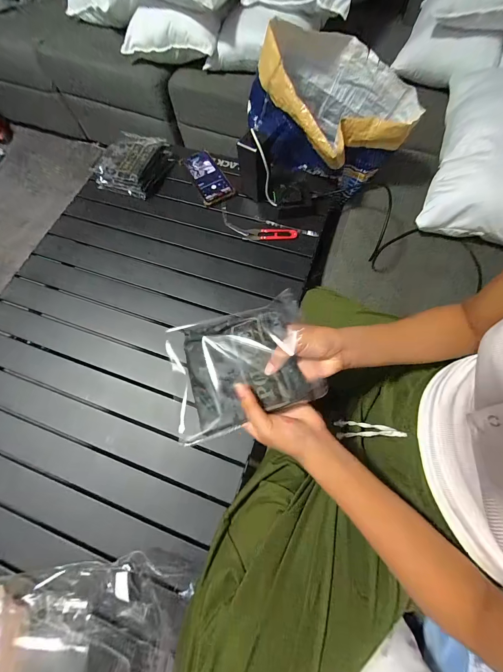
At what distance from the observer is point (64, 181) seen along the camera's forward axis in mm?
1348

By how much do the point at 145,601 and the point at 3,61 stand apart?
1930 mm

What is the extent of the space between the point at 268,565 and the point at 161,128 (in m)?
1.360

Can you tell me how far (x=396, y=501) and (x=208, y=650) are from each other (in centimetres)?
24.0

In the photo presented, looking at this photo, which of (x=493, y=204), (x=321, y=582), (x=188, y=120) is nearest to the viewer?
(x=321, y=582)

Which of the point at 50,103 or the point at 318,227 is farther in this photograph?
the point at 50,103

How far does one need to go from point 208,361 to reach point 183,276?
296mm

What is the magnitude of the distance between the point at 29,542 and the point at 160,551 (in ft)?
0.647

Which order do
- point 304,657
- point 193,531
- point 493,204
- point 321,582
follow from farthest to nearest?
1. point 493,204
2. point 193,531
3. point 321,582
4. point 304,657

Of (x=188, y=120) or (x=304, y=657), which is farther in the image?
(x=188, y=120)

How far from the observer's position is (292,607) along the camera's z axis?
0.339 meters

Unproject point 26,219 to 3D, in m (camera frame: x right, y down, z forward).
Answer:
(-1.082, -0.575, 1.324)

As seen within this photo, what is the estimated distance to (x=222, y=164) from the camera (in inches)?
26.64

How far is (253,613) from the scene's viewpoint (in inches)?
13.07

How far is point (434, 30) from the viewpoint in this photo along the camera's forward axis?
26.13 inches

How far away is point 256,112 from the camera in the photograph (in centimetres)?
58.0

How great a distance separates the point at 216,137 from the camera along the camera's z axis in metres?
0.996

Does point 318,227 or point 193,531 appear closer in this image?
point 193,531

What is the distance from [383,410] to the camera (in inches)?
16.51

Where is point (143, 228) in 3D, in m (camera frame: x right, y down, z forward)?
(-0.246, -0.252, 0.624)

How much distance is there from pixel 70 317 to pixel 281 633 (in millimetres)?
581

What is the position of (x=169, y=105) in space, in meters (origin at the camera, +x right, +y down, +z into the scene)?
(-0.301, -0.858, 0.968)

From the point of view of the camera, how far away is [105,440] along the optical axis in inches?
19.02
